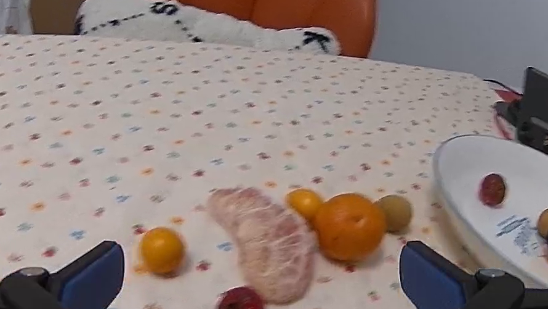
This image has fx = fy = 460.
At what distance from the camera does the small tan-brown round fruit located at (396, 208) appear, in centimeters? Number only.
30.4

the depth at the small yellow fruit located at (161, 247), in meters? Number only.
0.232

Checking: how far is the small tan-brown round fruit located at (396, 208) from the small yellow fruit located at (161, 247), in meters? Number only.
0.162

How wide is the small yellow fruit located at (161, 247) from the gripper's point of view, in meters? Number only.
0.024

